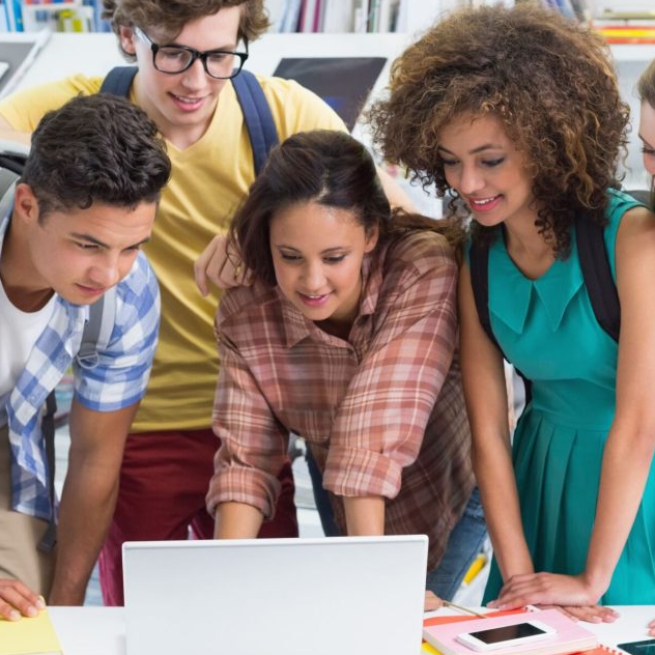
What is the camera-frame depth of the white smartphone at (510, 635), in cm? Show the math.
Edge pixels: (460, 643), (550, 629)
Physical span across the line of sight: about 10.9 cm
Span in the image = sqrt((550 - 460)^2 + (643 - 629)^2) = 91 px
Focal length: about 1290 px
Distance = focal length * physical span / span in the image = 1290 * 10.9 / 91 = 154.5 cm
